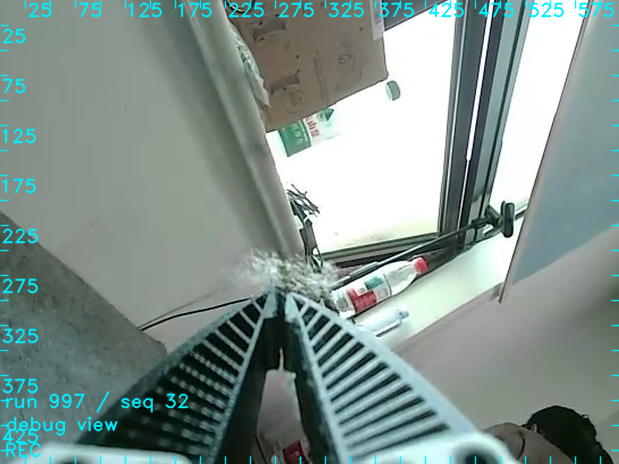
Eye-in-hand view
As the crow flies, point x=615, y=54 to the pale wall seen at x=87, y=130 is 586 mm.
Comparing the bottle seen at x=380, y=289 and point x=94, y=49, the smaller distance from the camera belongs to point x=94, y=49.
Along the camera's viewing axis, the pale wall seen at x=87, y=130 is 465 mm out.
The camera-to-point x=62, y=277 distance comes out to 560 mm.
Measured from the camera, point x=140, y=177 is 525 mm away.
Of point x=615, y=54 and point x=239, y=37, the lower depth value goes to point x=239, y=37.
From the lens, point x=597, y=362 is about 1967 mm away.
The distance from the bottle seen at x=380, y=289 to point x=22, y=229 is 612 mm.
